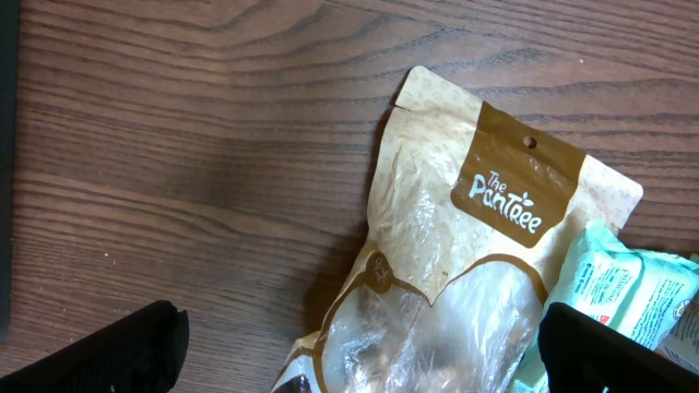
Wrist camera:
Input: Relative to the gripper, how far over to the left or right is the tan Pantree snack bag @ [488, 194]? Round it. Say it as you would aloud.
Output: Seven centimetres right
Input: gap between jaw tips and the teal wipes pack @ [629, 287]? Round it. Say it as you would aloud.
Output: Seventeen centimetres
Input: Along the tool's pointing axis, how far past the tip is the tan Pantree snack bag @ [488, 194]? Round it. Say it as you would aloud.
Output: Nine centimetres
